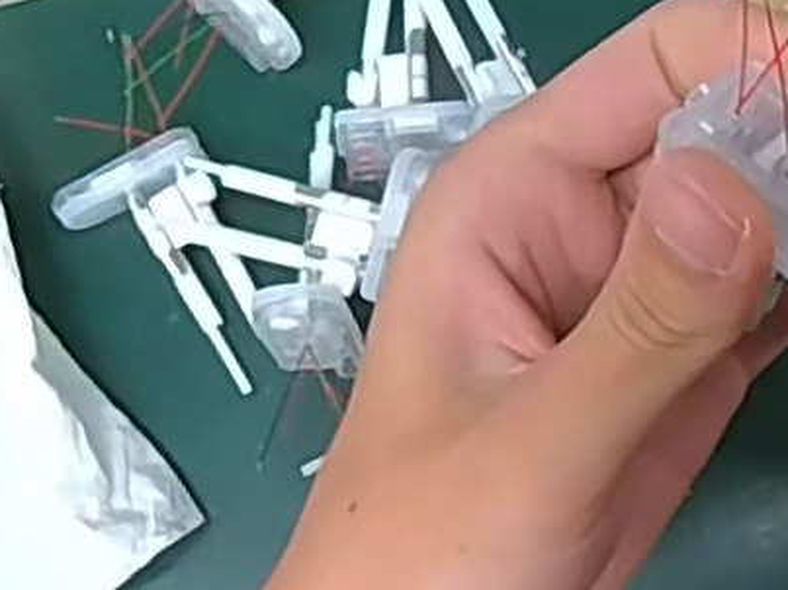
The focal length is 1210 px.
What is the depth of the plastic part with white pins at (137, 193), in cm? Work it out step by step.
Endpoints: (51, 199), (251, 385)
True size ~ 6.7 cm
Size in pixels = sqrt((251 - 51)**2 + (385 - 199)**2) = 273 px
Distance = focal length * true size / size in pixels = 1210 * 6.7 / 273 = 29.7 cm
